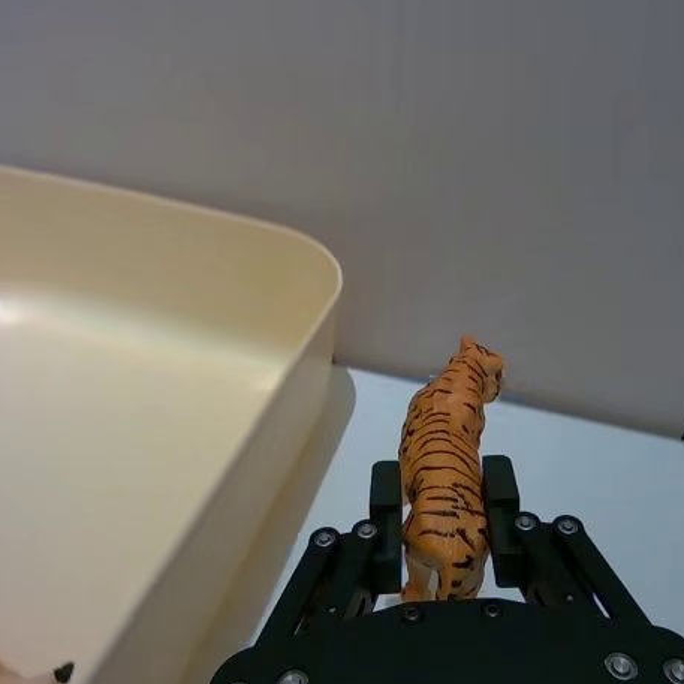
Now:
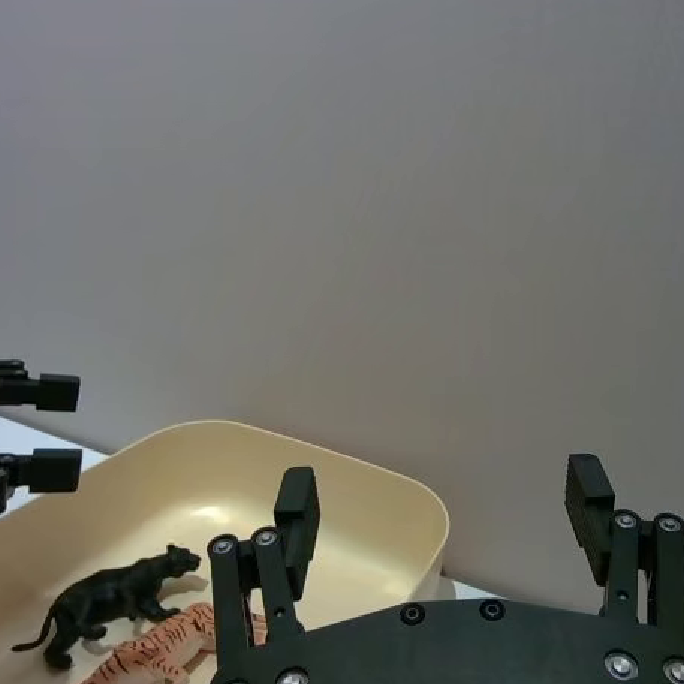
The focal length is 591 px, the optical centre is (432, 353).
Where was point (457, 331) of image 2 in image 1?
out of view
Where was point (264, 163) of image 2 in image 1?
out of view
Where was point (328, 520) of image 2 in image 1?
[168, 302]
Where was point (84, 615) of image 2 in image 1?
out of view
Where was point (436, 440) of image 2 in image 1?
[314, 169]
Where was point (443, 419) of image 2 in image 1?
[324, 133]
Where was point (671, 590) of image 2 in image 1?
on the gripper
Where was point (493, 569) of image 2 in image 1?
[401, 349]
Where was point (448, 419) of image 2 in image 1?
[330, 132]
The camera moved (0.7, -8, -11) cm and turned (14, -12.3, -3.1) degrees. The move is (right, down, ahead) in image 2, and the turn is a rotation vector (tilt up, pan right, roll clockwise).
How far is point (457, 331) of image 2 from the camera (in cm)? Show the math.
Match in image 1: out of view, so can't triangulate
Estimated depth ≈ 38.2 cm
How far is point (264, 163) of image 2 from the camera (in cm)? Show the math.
Match in image 1: out of view, so can't triangulate
Estimated depth ≈ 38.9 cm
